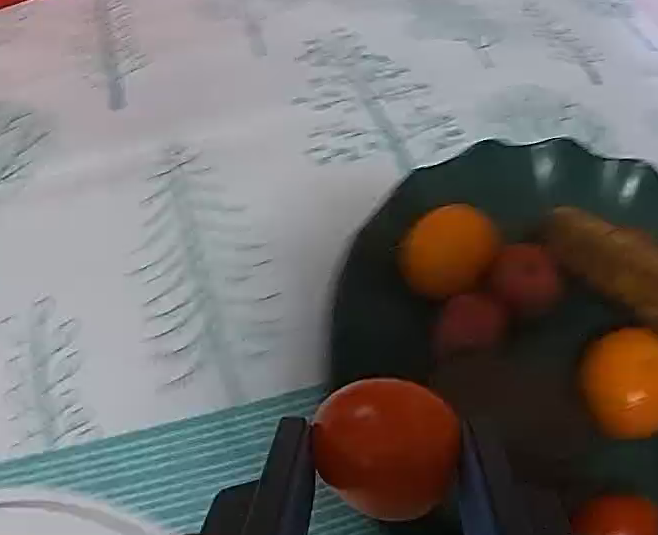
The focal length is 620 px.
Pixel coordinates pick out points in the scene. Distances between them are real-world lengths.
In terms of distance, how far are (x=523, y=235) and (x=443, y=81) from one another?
122mm

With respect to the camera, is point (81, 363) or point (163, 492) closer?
point (163, 492)

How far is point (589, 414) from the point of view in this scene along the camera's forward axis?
23.7 centimetres

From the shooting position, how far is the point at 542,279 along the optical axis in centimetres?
24.7

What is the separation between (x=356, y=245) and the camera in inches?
9.93

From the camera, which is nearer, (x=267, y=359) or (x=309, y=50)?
(x=267, y=359)

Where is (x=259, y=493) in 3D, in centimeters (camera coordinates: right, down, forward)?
(-1.1, 3.4, 9.0)

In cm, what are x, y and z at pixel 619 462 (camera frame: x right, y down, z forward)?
(12.2, 8.2, 23.0)

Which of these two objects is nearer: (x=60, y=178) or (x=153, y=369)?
(x=153, y=369)

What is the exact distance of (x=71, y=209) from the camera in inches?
11.26

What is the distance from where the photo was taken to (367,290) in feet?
0.811

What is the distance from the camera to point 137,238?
280 millimetres

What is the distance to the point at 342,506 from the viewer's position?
0.224m

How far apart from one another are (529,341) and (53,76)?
30.6cm

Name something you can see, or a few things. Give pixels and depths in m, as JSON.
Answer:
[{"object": "tomato", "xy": [387, 446], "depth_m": 0.110}]

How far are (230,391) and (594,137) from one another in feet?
0.843

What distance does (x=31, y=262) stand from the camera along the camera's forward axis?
0.269 meters

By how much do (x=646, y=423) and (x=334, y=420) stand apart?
16.2 cm
